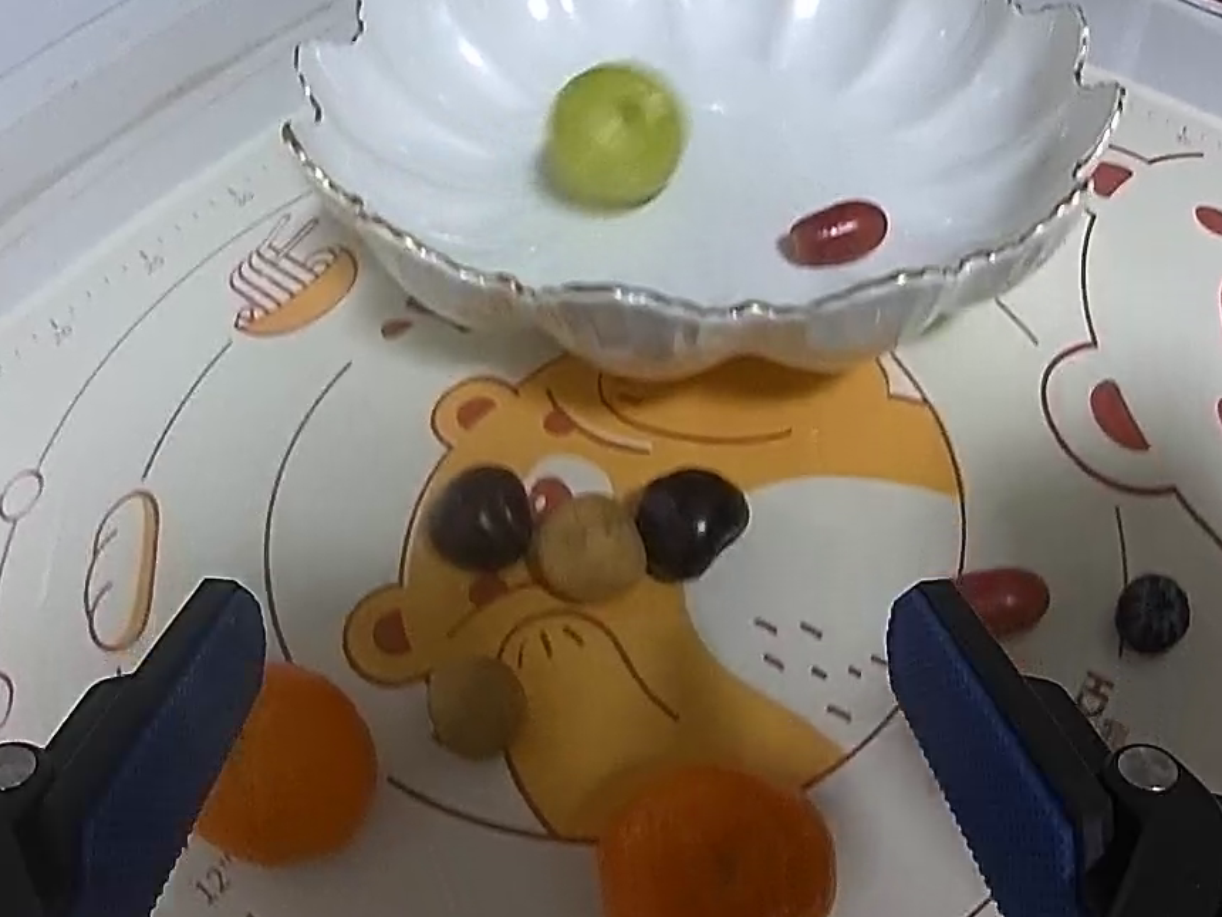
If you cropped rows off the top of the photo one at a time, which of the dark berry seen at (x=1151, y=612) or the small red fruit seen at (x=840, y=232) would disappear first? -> the small red fruit
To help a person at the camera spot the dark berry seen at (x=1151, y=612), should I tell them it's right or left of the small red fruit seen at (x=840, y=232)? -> right
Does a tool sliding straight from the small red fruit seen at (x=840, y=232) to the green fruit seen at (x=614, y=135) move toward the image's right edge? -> no
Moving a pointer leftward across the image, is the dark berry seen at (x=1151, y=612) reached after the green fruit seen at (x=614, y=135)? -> no
